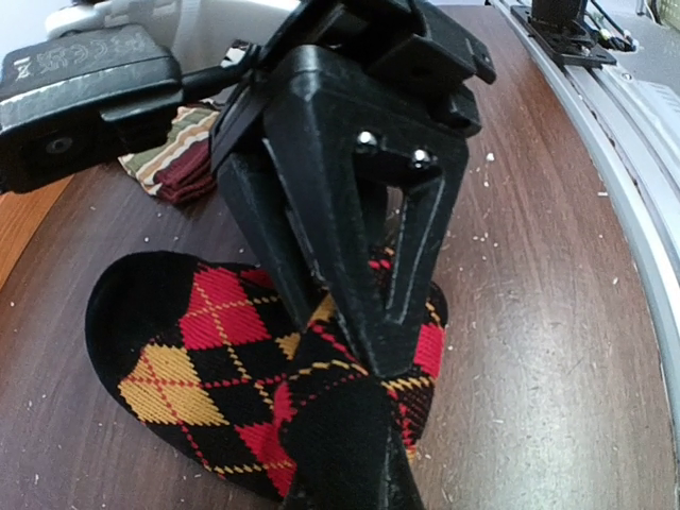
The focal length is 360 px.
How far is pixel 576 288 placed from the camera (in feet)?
0.432

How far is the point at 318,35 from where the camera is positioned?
0.078m

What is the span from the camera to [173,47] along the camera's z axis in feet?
0.246

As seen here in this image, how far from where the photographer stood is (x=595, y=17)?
0.300 meters

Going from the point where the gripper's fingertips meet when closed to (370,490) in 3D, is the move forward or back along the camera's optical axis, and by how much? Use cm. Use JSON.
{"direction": "back", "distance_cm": 3.1}

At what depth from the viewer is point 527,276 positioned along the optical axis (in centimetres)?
14.0

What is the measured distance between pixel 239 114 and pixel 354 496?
10.7 centimetres

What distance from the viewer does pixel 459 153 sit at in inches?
4.15

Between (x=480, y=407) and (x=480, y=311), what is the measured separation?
3.9cm

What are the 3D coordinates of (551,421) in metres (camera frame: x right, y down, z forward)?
(0.071, 0.055, 0.104)

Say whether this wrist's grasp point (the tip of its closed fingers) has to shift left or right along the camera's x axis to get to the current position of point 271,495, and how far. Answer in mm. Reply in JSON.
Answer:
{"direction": "left", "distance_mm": 27}

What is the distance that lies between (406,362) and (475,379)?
41 millimetres

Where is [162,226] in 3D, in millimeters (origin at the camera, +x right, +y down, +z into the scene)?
(-120, -24, 206)

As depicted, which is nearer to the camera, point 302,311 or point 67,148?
point 67,148

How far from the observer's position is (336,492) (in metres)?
0.060

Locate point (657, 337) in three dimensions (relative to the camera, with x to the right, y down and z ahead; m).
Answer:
(0.129, 0.030, 0.110)

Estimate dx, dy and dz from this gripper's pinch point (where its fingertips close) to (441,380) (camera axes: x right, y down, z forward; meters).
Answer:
(0.032, -0.010, 0.028)

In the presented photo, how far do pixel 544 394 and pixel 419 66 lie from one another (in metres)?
0.115

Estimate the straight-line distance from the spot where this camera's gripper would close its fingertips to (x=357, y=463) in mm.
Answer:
31

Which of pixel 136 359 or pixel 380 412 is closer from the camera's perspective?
pixel 380 412

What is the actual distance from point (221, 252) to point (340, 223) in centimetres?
11.9

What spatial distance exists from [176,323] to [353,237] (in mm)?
96

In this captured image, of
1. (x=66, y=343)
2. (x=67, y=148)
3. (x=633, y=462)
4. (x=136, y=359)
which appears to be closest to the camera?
(x=67, y=148)

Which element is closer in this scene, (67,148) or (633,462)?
(67,148)

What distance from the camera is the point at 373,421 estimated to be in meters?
0.075

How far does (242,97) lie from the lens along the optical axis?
0.331 feet

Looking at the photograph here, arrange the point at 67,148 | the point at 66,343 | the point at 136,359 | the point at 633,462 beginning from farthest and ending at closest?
the point at 66,343 > the point at 136,359 > the point at 633,462 > the point at 67,148
